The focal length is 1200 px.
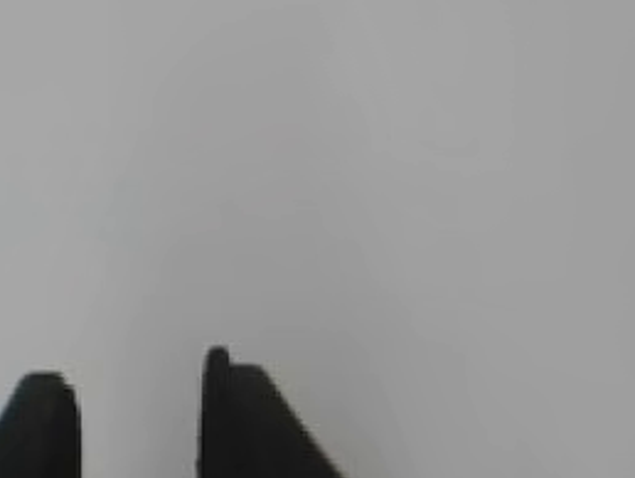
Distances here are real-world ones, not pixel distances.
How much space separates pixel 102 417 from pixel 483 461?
113 mm

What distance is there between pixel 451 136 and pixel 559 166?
0.037 meters

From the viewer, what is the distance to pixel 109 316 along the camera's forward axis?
37.9cm

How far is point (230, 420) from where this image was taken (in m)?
0.106

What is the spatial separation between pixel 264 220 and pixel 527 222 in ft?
0.286

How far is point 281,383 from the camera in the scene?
373 millimetres

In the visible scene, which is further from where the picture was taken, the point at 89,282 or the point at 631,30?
the point at 631,30

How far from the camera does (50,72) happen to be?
1.413 feet

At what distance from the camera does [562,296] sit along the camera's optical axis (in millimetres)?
401

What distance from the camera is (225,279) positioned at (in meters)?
0.391

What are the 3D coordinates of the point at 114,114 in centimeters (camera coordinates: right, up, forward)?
(-7.2, 4.4, 42.3)

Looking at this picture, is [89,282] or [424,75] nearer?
[89,282]

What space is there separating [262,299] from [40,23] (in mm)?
143

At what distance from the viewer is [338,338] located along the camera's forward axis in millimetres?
384

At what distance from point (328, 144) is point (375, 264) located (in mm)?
51

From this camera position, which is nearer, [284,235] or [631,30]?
[284,235]

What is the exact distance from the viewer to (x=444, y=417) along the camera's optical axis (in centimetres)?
37.3

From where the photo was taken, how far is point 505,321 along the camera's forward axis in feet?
1.292

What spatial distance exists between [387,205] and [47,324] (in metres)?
0.121

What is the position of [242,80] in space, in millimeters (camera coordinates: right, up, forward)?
(-27, 58, 438)

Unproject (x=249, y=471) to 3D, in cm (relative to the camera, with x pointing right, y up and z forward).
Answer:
(-0.5, -1.8, 9.7)
